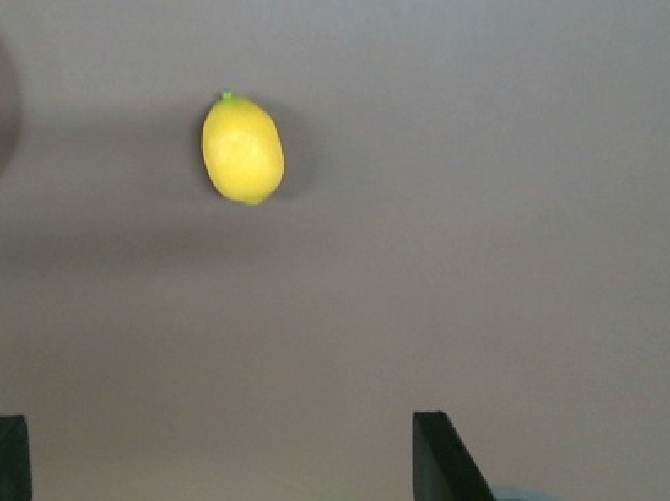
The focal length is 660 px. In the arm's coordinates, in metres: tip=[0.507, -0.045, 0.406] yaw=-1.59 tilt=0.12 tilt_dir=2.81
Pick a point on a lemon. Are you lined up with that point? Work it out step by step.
Lemon: pixel (240, 139)
Going straight down, the gripper lands at: (263, 159)
Offset right in the image ≈ -0.017 m
Offset up in the image ≈ 0.017 m
Image right, in the arm's axes = (cos(yaw), sin(yaw)) = (cos(-1.59), sin(-1.59)) = (-0.019, -1.000)
Image up, in the arm's axes = (-sin(yaw), cos(yaw)) = (1.000, -0.019)
Move = offset right × image right + offset up × image up = -0.017 × (-0.019, -1.000) + 0.017 × (1.000, -0.019) = (0.017, 0.017) m
New position = tip + move = (0.507, -0.045) + (0.017, 0.017) = (0.524, -0.028) m
Distance to move = √(0.017² + 0.017²) = 0.024 m
Lined up (within 0.02 m)? 0.024 ≥ 0.02, so no
